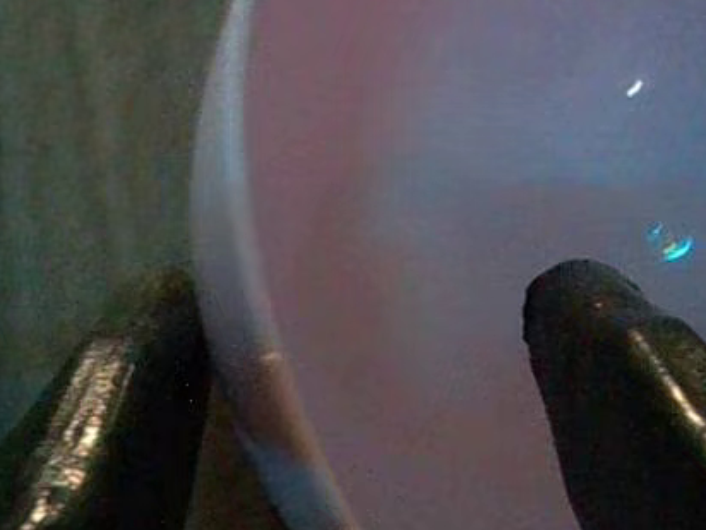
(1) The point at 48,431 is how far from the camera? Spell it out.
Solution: Six centimetres.
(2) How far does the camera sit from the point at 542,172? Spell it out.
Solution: Fifteen centimetres.
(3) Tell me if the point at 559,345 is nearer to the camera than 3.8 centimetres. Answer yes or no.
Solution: No.
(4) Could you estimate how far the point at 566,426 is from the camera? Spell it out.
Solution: Nine centimetres.
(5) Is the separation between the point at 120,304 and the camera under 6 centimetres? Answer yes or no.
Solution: No.
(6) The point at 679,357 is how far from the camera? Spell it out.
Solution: Seven centimetres.
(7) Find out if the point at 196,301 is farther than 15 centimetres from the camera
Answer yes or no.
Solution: No.
